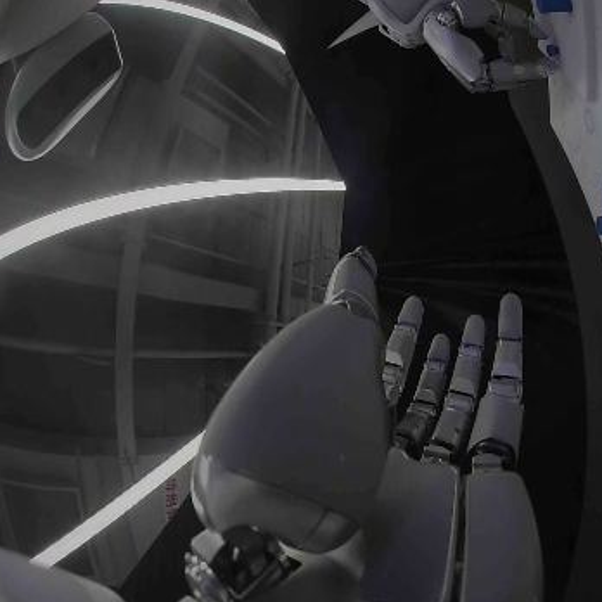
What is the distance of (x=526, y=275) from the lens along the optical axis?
67.0cm

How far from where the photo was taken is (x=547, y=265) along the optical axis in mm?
596

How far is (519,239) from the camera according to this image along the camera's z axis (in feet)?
2.44

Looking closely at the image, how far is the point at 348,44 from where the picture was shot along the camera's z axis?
1.11 meters

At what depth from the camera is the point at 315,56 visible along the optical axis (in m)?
1.28
